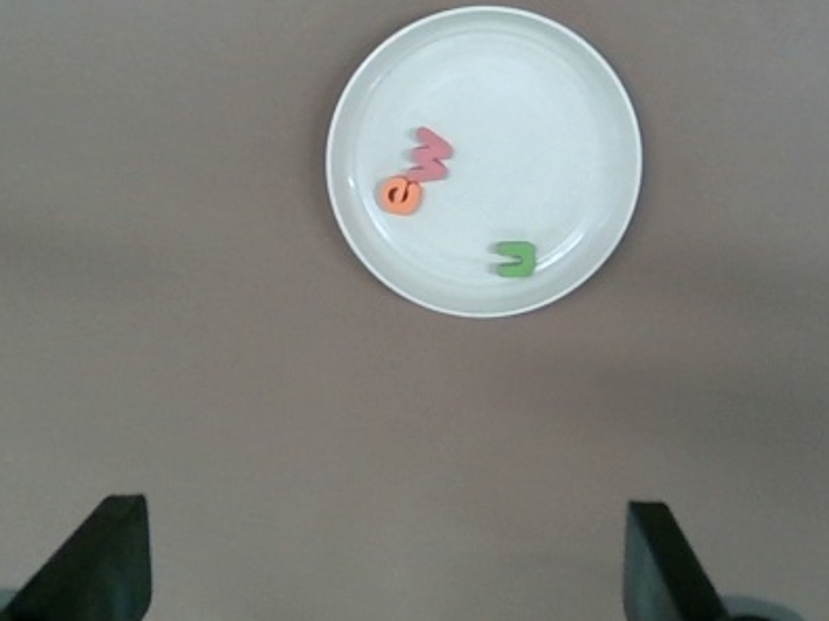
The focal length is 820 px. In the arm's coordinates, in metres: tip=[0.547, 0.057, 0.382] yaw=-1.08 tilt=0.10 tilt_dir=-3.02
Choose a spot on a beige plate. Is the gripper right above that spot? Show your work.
Beige plate: pixel (553, 114)
Where the gripper would land: (446, 193)
Offset right in the image: about 0.069 m
Offset up in the image: about 0.052 m
Image right, in the arm's axes = (cos(yaw), sin(yaw)) = (cos(-1.08), sin(-1.08)) = (0.471, -0.882)
Image up, in the arm's axes = (-sin(yaw), cos(yaw)) = (0.882, 0.471)
Move = offset right * image right + offset up * image up = 0.069 * (0.471, -0.882) + 0.052 * (0.882, 0.471) = (0.078, -0.036) m
New position = tip + move = (0.547, 0.057) + (0.078, -0.036) = (0.625, 0.021) m
Distance to move = sqrt(0.078^2 + (-0.036)^2) = 0.086 m
Lined up (within 0.02 m)? 0.086 >= 0.02, so no
